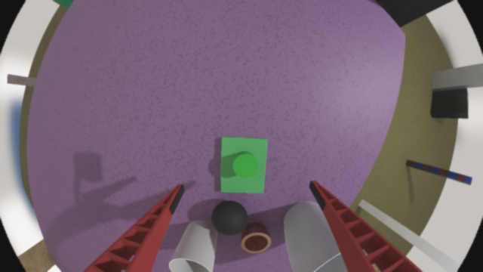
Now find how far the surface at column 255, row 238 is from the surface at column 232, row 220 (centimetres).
About 8cm.
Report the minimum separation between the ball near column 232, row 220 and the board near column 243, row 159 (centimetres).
About 1cm.
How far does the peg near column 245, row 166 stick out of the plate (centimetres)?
About 2cm.
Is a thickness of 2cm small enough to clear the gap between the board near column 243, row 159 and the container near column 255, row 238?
Yes.
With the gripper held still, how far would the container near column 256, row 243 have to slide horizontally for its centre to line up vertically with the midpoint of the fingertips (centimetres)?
About 11cm.
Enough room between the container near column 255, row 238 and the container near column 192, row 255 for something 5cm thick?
No.
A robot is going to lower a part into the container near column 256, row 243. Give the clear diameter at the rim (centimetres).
About 3cm.
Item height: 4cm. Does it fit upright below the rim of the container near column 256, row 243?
No.
